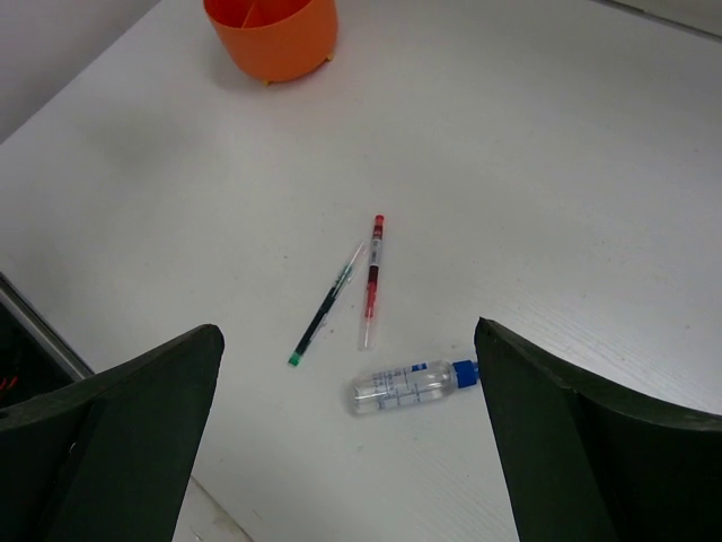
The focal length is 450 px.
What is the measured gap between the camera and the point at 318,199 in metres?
0.493

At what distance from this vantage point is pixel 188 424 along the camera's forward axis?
4.78 inches

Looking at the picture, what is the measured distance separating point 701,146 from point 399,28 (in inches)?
14.64

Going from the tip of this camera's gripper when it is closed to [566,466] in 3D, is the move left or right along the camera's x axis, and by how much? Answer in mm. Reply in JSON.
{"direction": "right", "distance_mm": 43}

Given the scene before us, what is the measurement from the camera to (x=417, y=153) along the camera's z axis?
497 mm

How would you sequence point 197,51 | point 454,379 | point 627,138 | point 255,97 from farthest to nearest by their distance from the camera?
1. point 197,51
2. point 255,97
3. point 627,138
4. point 454,379

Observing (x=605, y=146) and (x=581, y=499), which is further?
(x=605, y=146)

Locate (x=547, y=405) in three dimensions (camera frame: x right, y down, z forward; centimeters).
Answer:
(3.8, 2.7, 9.1)

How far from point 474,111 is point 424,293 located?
0.742ft

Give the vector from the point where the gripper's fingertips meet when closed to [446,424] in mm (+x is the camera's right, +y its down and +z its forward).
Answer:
(77, 111, 237)

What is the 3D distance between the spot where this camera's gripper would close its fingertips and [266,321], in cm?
31.5

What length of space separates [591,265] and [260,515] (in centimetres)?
37.5

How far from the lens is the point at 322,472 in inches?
15.23

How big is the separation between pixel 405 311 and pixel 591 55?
37.3 centimetres

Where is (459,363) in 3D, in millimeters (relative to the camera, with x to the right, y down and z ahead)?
(83, 77, 384)

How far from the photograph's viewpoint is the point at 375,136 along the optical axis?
1.688 feet

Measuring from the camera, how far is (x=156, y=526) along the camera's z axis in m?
0.103

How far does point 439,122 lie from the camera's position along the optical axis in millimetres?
507

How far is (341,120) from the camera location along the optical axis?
1.741 feet

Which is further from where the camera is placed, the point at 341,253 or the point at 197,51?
the point at 197,51

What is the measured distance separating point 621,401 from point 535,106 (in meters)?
0.489

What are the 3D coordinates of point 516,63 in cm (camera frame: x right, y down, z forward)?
(18.0, -24.8, 52.3)

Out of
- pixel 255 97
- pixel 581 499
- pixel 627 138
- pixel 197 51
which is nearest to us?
pixel 581 499

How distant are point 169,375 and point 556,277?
0.387 meters

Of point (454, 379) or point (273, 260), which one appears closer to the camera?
point (454, 379)

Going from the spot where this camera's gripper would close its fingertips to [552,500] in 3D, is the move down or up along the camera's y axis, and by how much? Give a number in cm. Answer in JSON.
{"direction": "down", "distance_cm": 2.7}

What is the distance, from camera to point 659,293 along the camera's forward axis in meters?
0.400
